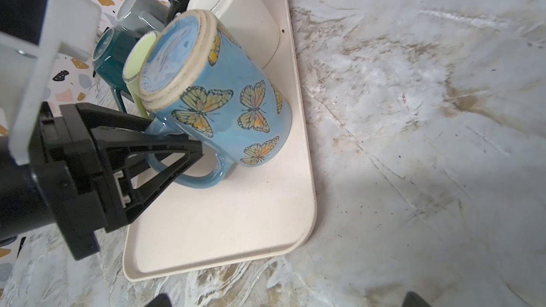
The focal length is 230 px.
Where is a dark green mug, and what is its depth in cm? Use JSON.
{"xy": [119, 39], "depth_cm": 27.6}
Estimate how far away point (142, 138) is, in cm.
16.2
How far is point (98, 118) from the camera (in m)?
0.173
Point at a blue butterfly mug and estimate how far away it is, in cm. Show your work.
Pixel: (209, 94)
Edges: (168, 134), (253, 62)
Size in pixels = sqrt((253 - 168)^2 + (134 - 62)^2) = 111 px
Real size: about 8.7 cm
Depth = focal length * real size / size in pixels = 230 * 8.7 / 111 = 18.0 cm
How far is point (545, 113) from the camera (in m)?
0.147
